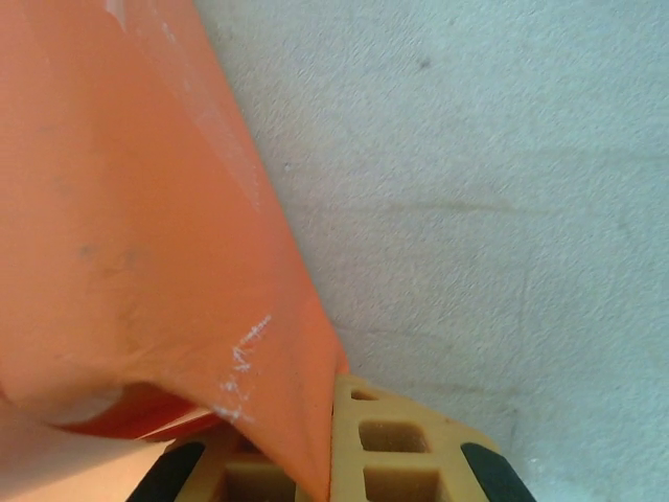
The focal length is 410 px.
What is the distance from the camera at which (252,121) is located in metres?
0.109

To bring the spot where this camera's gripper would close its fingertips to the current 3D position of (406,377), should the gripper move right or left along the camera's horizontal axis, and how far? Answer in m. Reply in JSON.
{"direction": "right", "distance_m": 0.018}

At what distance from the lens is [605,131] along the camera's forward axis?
0.302ft

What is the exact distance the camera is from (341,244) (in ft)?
0.344

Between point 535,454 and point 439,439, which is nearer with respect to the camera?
point 439,439

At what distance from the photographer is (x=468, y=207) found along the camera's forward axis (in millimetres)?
99

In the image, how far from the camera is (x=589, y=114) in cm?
9.3

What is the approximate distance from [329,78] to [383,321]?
0.063 m

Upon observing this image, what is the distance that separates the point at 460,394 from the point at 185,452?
0.066 metres

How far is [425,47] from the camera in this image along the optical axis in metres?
0.100

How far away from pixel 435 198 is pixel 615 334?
0.051 m

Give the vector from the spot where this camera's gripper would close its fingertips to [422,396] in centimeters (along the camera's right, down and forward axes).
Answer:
(2.2, 0.3, 0.8)

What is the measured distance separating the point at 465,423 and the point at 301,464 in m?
0.059

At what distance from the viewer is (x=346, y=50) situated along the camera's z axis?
0.104 meters

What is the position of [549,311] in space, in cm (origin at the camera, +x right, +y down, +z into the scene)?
(5.1, 1.5, 9.5)

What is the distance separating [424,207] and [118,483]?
117 mm

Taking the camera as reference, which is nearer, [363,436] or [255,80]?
[363,436]

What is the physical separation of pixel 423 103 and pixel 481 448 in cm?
7.6

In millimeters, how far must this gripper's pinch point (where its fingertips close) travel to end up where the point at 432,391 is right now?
25

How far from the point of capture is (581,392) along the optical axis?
0.309ft

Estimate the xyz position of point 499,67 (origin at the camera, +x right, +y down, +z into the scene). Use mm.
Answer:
(39, -43, 96)

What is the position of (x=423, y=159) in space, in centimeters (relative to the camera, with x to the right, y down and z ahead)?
(2.2, -2.2, 10.0)

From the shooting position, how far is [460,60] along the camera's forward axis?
0.322 feet

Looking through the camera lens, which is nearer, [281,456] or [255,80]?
[281,456]
